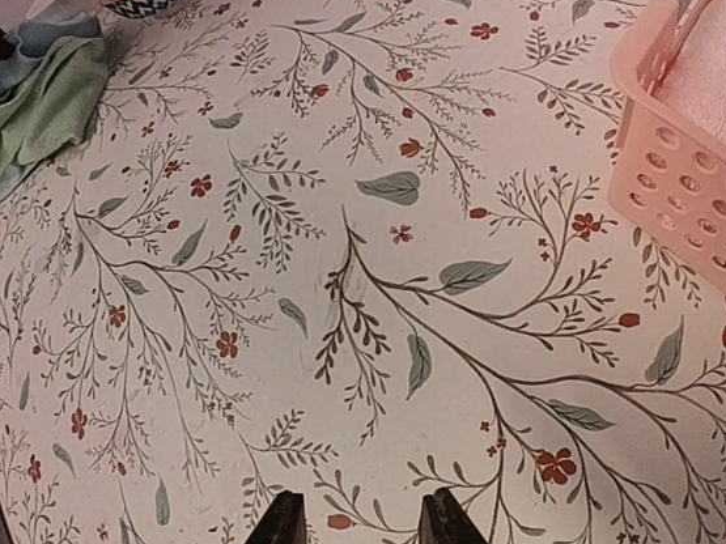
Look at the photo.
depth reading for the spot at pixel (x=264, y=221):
235 mm
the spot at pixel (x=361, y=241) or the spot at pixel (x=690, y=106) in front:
The spot at pixel (x=690, y=106)
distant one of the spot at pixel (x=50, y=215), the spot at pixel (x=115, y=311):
The spot at pixel (x=50, y=215)
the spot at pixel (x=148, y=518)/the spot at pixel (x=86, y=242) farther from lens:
The spot at pixel (x=86, y=242)
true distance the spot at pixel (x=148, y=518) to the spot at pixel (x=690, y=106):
310 mm
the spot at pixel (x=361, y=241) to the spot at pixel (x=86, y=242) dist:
207 mm
